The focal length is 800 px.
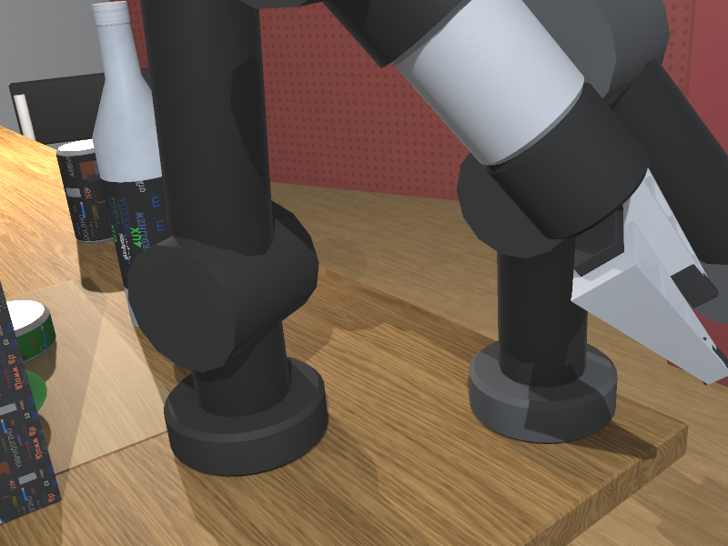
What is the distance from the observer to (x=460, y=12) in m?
0.32

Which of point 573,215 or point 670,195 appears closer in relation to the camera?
point 573,215

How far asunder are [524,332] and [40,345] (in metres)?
0.45

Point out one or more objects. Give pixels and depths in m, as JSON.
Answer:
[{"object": "can", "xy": [84, 192], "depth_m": 0.996}]

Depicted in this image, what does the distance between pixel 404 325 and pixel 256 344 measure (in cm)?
23.2

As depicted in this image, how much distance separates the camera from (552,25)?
0.45 metres

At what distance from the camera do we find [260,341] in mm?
545

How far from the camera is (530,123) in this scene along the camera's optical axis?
0.34m

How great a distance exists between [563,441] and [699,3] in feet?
5.12

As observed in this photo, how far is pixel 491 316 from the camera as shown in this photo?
2.52m

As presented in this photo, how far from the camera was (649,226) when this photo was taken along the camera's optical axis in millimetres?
412

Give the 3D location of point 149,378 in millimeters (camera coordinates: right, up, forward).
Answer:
(-185, -91, 691)

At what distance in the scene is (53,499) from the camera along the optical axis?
0.54 metres

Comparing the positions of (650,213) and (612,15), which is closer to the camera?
(650,213)

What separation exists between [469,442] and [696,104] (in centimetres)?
157.0

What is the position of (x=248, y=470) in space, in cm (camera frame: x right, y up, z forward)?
(-7.9, -13.6, 54.8)

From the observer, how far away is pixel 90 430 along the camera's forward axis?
0.62m

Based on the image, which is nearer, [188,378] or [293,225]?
[293,225]
